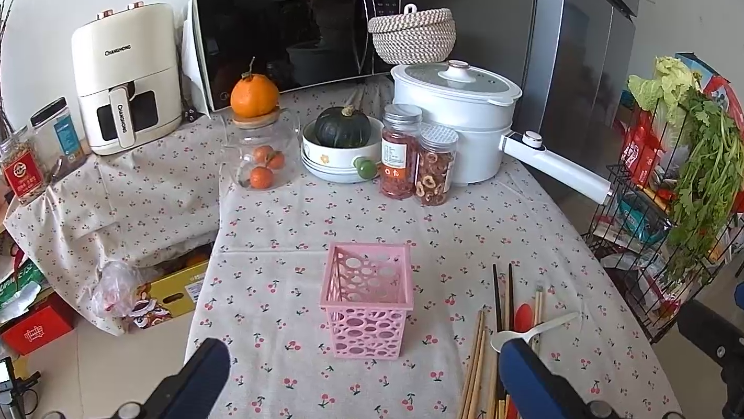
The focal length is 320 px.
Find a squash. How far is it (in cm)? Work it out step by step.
Position in the image: (340, 127)
Edge pixels: (314, 127), (371, 127)
Size in the image = 371 - 314 = 57 px
Physical size ~ 9.8 cm
Depth = focal length * physical size / size in the image = 320 * 9.8 / 57 = 55.0 cm
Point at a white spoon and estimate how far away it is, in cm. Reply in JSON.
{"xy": [495, 340], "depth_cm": 32.0}
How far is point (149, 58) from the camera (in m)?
0.433
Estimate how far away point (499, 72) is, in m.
0.650
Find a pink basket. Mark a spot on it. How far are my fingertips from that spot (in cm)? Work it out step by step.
Where the fingertips would meet: pixel (362, 334), depth ~ 13.1 cm
Pink basket: pixel (367, 283), depth ~ 34.2 cm
Forward = object depth - fingertip depth = 34.2 - 13.1 = 21.1 cm
Right of the fingertips ~ 0.5 cm
Down from the fingertips ~ 0.0 cm
Straight-line distance = sqrt(forward**2 + right**2 + down**2) = sqrt(21.1**2 + 0.5**2 + 0.0**2) = 21.1 cm
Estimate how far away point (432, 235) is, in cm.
46.5
